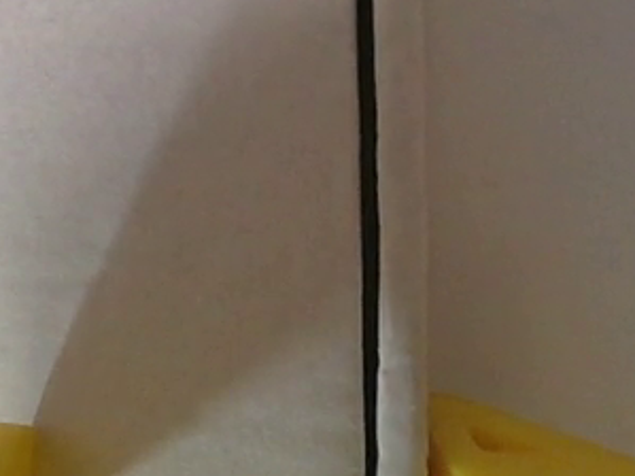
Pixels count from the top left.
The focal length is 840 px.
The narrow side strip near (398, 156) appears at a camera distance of 0.092 m.
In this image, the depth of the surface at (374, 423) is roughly 0.094 m.
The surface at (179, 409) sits 0.098 m from the camera.
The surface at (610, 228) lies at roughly 0.099 m from the camera.
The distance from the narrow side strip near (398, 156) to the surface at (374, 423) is 0.029 m.
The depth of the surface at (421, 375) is 0.092 m.
